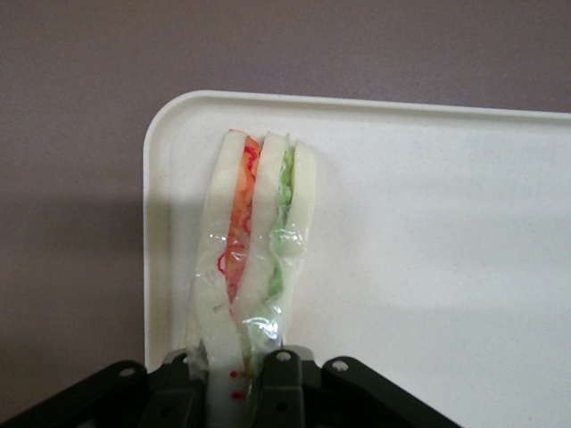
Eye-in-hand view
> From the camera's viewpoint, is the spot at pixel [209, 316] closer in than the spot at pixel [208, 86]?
Yes.
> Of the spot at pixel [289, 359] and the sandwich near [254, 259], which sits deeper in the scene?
sandwich near [254, 259]
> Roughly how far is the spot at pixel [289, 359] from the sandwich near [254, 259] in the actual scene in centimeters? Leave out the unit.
5
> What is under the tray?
A brownish-grey surface
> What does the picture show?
A black robotic gripper is at a wrapped white-bread sandwich with red and green fillings, over a white tray on a brownish-grey surface.
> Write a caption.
A gripper reaches a plastic-wrapped sandwich on a white tray.
